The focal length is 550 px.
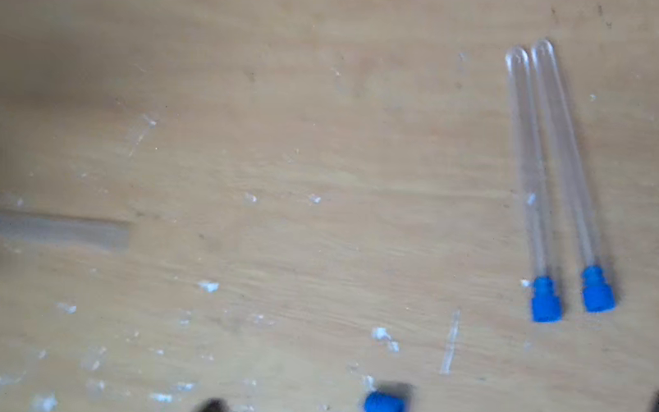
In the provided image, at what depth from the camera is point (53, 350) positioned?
0.417 metres

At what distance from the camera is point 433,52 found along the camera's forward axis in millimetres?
375

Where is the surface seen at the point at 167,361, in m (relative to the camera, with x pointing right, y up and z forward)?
(-0.095, -0.085, 0.381)

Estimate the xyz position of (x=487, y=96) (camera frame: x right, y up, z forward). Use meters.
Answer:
(0.105, 0.067, 0.347)

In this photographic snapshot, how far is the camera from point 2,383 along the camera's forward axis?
0.425 meters

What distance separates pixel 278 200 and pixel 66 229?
0.553 feet

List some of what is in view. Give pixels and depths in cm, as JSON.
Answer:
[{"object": "blue plug", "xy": [544, 300], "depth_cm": 29.2}, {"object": "loose stopper", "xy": [385, 409], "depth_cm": 30.8}]

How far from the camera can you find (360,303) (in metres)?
0.340

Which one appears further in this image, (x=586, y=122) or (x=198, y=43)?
(x=198, y=43)

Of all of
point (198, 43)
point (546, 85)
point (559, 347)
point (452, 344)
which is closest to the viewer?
point (559, 347)

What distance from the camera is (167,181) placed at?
42.9 centimetres

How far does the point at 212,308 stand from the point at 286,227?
6.3 cm

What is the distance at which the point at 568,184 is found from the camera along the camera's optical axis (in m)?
0.309

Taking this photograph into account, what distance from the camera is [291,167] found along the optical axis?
1.280 feet

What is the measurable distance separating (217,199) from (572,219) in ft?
0.782

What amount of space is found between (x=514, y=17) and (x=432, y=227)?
0.495 feet

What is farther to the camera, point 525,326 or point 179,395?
point 179,395

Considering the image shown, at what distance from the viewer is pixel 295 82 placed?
0.414 metres
